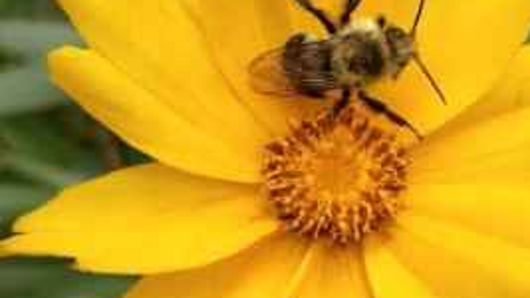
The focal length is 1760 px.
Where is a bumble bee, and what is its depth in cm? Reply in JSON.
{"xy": [338, 50], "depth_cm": 14.5}
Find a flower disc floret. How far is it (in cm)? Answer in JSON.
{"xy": [336, 175], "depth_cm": 15.2}
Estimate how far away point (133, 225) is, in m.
0.14
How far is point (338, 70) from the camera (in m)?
0.15
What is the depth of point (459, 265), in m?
0.14
